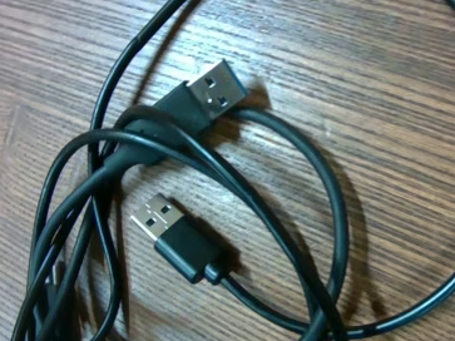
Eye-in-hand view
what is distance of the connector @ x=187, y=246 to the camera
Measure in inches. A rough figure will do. 5
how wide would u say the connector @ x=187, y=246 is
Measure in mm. 14
